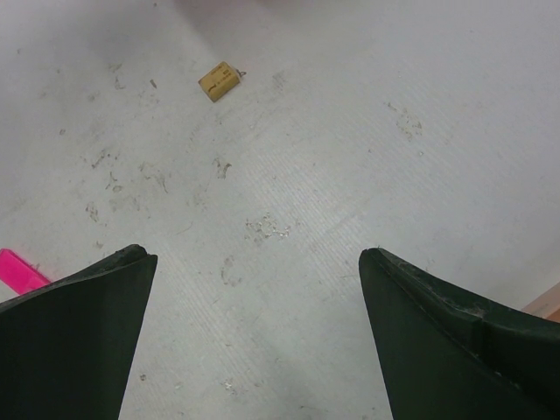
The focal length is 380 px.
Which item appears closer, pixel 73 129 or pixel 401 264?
pixel 401 264

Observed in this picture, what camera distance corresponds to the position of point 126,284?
0.120 meters

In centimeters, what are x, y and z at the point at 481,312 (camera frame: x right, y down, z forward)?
(4.4, 2.2, 8.4)

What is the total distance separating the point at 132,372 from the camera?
308mm

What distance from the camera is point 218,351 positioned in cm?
29.9

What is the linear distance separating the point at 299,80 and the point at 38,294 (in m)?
0.300

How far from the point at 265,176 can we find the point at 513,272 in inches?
7.84

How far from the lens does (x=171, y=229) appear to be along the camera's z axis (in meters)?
0.333

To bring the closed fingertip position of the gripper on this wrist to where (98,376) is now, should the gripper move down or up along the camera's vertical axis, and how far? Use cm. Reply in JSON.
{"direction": "down", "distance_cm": 2.7}

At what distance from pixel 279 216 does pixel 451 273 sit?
0.447 feet

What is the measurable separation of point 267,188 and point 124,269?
0.215 metres

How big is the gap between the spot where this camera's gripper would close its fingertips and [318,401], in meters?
0.180

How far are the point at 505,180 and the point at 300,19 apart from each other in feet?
0.752

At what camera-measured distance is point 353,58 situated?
34.0cm

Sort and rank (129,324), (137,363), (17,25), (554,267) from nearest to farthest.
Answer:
1. (129,324)
2. (554,267)
3. (137,363)
4. (17,25)

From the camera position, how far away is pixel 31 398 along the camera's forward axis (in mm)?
69

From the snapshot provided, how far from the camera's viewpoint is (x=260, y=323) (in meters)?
0.298

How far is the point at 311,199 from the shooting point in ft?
1.035

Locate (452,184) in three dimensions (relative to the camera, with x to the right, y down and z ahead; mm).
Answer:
(132, -20, 297)

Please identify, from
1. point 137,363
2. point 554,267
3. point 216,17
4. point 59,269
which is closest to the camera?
point 554,267

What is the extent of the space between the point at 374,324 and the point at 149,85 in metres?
0.337

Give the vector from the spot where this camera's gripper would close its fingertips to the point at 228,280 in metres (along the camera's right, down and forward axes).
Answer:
(-0.032, 0.040, 0.163)

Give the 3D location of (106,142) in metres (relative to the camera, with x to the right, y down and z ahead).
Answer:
(-0.174, -0.068, 0.370)

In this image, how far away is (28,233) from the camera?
36.2cm

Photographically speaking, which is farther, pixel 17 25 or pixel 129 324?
pixel 17 25

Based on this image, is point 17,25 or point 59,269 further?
point 17,25

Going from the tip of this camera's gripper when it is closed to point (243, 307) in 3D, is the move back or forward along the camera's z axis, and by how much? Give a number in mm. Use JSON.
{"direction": "forward", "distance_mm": 155}
